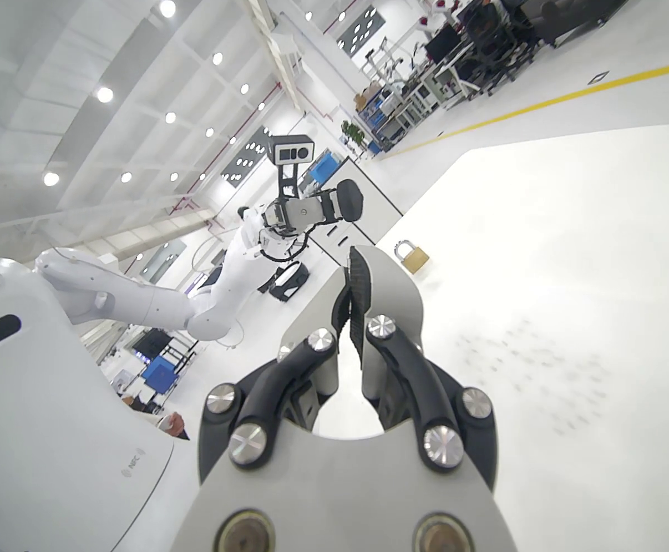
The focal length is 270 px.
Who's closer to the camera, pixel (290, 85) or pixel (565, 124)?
pixel (565, 124)

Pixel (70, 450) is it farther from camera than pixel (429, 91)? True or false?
false

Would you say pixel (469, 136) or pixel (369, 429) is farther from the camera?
pixel (469, 136)

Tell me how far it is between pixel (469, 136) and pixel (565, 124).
about 1.53 m

